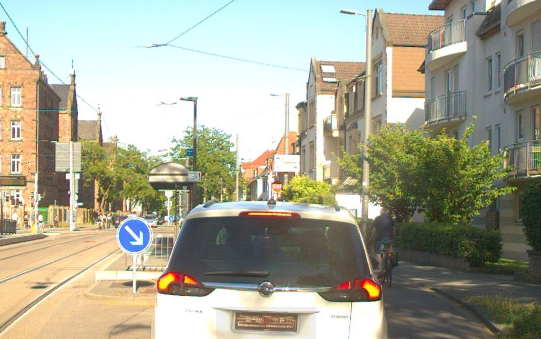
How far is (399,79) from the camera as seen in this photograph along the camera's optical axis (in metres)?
50.6

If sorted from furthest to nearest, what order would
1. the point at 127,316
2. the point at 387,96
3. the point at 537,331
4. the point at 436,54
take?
the point at 387,96
the point at 436,54
the point at 127,316
the point at 537,331

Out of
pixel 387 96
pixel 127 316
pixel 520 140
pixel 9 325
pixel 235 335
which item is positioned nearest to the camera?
pixel 235 335

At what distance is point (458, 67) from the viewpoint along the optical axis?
37.0 meters

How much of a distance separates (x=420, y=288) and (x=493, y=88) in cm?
1740

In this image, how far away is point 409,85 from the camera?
166 ft

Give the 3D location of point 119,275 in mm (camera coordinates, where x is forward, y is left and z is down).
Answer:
(17456, 3232, 2137)

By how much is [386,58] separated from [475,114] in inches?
635

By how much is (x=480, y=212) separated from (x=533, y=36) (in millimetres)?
6182

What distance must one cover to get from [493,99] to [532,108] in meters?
4.77

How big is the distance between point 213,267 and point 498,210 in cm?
2826

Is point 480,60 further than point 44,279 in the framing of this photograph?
Yes

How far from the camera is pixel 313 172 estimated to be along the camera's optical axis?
69302mm

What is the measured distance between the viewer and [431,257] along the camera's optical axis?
2689 cm

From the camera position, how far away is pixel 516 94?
95.2ft

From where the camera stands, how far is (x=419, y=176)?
30.4 metres

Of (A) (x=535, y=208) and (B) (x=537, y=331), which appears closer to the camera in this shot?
(B) (x=537, y=331)

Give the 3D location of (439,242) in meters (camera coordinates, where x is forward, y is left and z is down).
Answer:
(25.89, -5.24, 2.17)

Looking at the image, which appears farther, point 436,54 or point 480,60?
point 436,54

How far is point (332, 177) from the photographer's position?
6418cm

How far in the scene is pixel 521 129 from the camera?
1211 inches

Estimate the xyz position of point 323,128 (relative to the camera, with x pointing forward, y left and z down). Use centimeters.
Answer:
(6764, -427, -311)

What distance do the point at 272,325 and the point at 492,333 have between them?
7.08 meters
